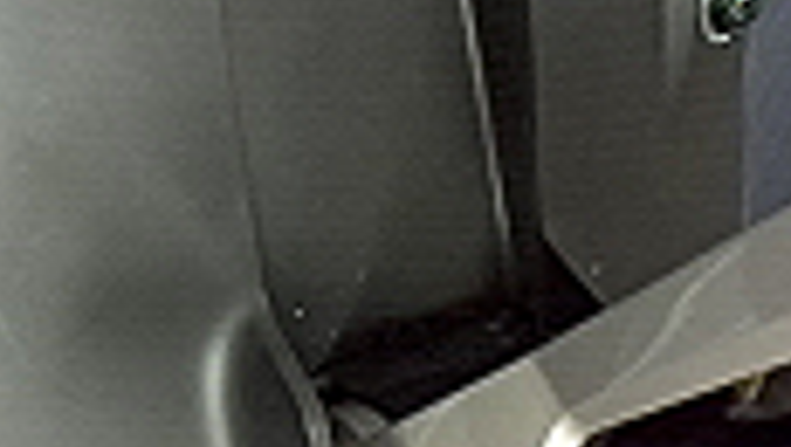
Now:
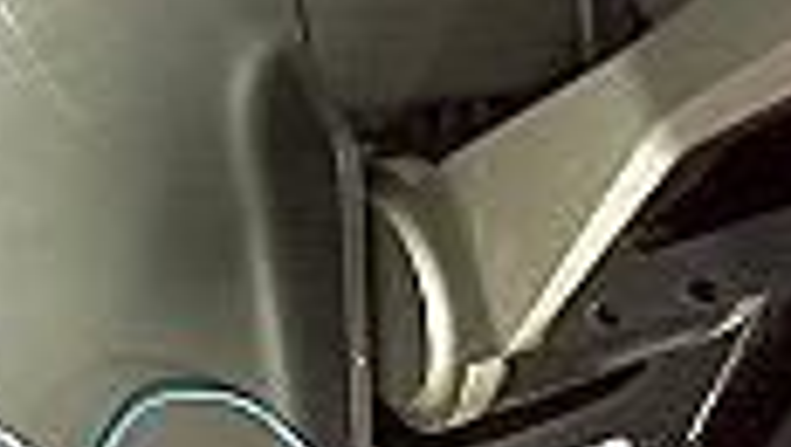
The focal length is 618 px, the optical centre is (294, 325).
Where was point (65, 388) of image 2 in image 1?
out of view
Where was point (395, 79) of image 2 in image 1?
[347, 312]
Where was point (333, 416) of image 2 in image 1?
out of view
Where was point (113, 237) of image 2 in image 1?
out of view
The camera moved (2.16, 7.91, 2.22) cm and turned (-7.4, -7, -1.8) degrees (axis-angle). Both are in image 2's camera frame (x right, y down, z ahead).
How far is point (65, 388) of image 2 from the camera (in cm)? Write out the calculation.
Same point in image 1: out of view, so can't triangulate
Estimated depth ≈ 27.9 cm
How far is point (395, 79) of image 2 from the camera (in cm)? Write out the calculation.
Same point in image 1: (347, 312)
Lens distortion: small
With the camera's turn undone = (347, 312) rotated by (7.4, 7, 1.8) degrees = (427, 233)
Parallax in y = 233 - 79 = 154 px
Pixels from centre = 233 - 325 = -92 px
Depth = (focal length · move down - pixels from centre · move ahead) / parallax = (618 · 7.91 - (-92) · 2.22) / 154 = (4888.38 - (-204.24)) / 154 = 5092.62 / 154 = 33.1 cm
